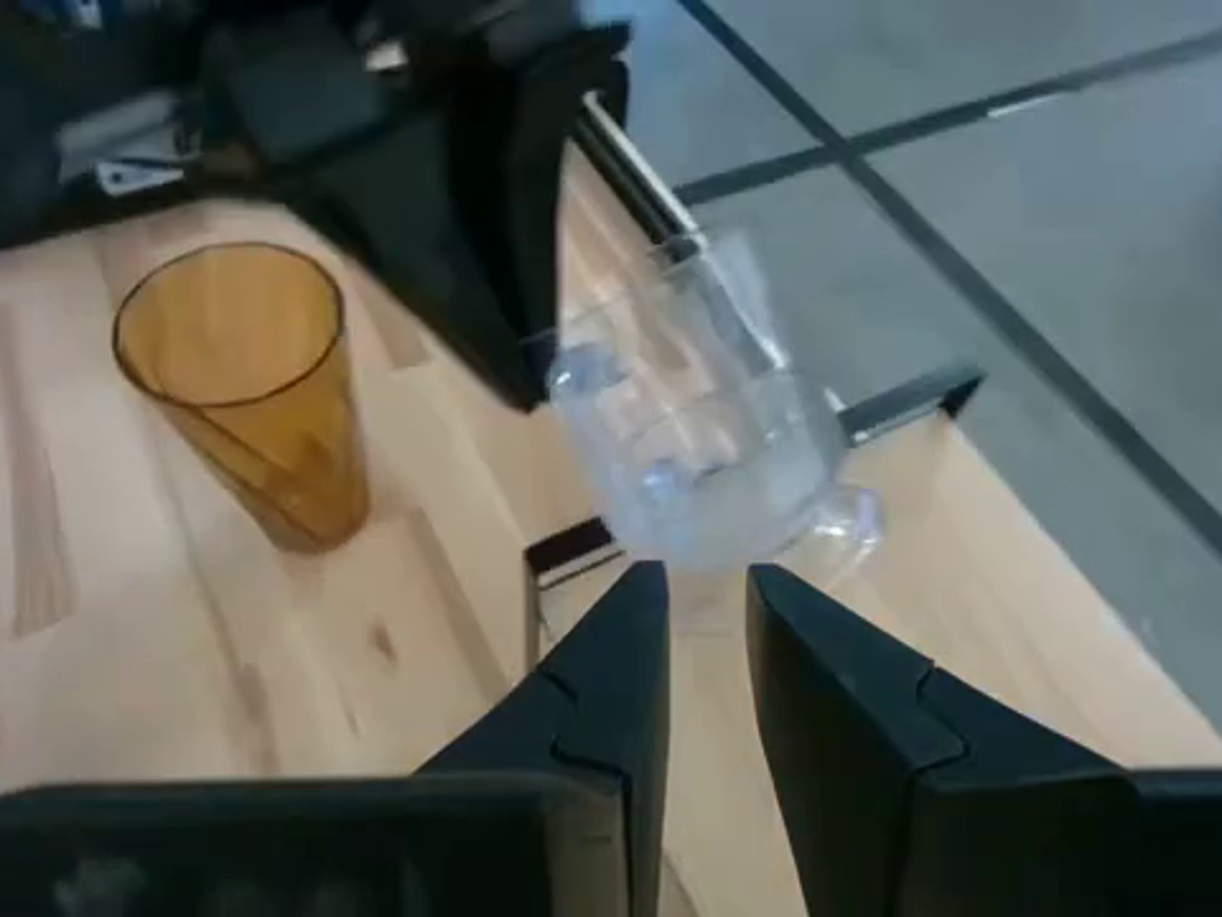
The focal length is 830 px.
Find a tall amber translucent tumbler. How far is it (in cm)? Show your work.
Pixel: (230, 327)
Opposite edges: (171, 262), (366, 481)
Size in pixels = √((366 − 171)² + (481 − 262)²) = 293 px
Physical size ≈ 13.8 cm
Distance from the camera = focal length × physical size / size in pixels = 830 × 13.8 / 293 = 39.1 cm
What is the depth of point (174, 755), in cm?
39.3
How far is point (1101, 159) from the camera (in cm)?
221.8
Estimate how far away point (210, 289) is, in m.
0.37
